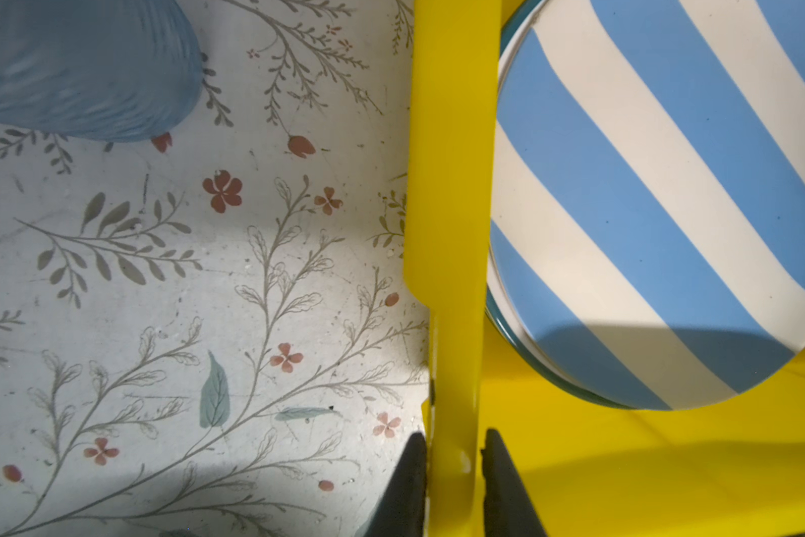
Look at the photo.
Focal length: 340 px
- If the hand sits mid-frame, which side of it, left or right, has more room to spare because of the blue tumbler @ (73, 47)? Format: JSON
- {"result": "right"}
- If you push the blue tumbler @ (73, 47) toward the centre of the photo, on which side of it are you, left or right? Format: JSON
- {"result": "left"}
